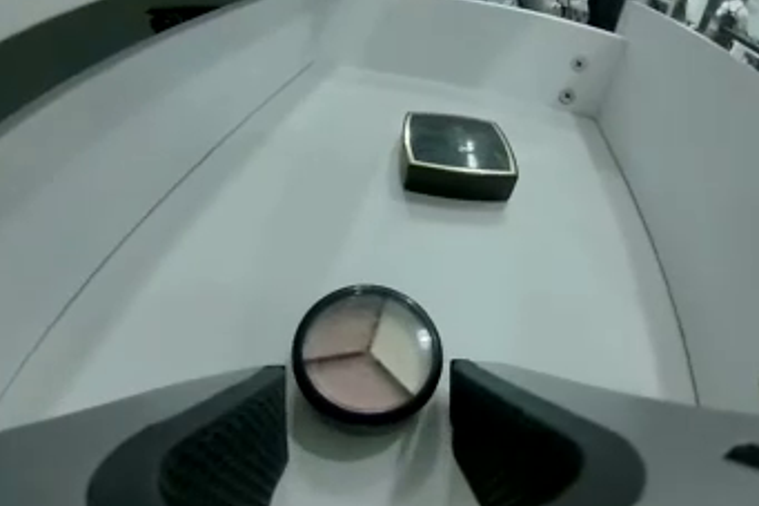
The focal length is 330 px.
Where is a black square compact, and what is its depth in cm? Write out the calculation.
Location: (461, 154)
Edges: (399, 151), (514, 162)
Apparent size = sqrt((514 - 399)^2 + (162 - 151)^2) = 116 px
Physical size ≈ 6.5 cm
Distance = focal length * physical size / apparent size = 330 * 6.5 / 116 = 18.5 cm
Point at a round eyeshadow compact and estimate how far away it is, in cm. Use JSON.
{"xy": [368, 359], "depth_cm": 9.6}
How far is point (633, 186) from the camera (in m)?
0.198
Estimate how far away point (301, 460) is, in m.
0.092
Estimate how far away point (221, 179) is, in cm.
18.7
